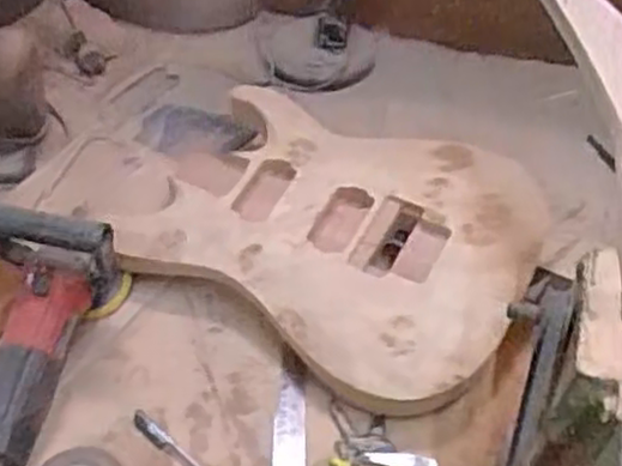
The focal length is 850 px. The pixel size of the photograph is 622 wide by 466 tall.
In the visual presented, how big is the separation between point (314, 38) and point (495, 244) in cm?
44.2

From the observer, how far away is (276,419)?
803mm

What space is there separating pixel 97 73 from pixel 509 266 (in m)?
0.627

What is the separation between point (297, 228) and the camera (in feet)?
2.842

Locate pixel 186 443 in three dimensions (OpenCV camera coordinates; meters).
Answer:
(-0.116, 0.197, 0.780)

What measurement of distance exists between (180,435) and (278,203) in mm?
257

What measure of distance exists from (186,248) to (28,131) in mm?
306

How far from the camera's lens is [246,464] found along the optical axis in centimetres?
76.8

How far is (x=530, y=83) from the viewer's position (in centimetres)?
115.3

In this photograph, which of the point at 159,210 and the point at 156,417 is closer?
the point at 156,417

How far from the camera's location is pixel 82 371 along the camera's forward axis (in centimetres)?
83.7

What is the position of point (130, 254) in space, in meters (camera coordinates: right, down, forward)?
(-0.185, 0.021, 0.862)

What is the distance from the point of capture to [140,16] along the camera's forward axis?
4.170 feet

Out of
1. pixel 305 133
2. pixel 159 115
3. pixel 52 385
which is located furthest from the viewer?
pixel 159 115

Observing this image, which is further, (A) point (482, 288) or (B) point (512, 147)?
(B) point (512, 147)

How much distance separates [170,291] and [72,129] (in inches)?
12.28

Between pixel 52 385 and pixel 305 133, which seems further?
pixel 305 133

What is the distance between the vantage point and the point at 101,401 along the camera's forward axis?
0.815 metres

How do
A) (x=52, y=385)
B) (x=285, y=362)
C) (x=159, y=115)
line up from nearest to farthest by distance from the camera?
(x=52, y=385)
(x=285, y=362)
(x=159, y=115)

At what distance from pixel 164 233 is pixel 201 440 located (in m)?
0.215

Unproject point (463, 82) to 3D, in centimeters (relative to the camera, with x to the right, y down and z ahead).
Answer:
(19.3, -19.3, 115.9)

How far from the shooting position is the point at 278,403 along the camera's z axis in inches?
32.06

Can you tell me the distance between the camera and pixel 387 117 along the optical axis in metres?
1.129
